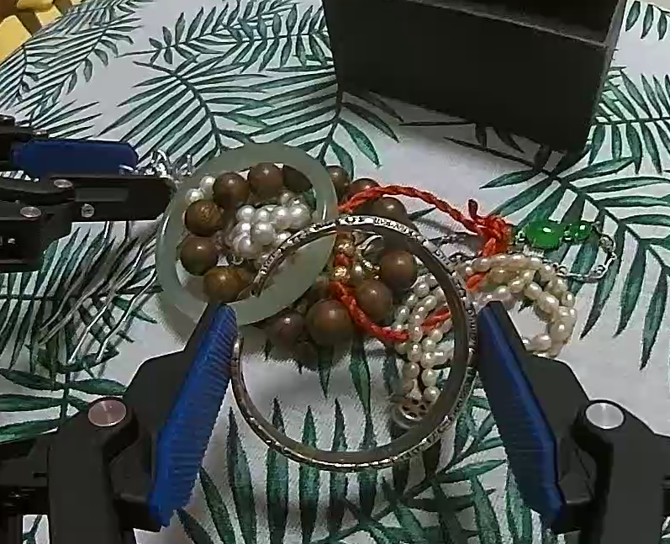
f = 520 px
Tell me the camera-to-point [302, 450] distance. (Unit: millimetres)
130

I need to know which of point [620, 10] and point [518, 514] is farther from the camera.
point [620, 10]

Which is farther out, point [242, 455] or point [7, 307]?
point [7, 307]

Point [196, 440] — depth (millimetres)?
89

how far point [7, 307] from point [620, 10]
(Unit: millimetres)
298

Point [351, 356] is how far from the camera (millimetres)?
169

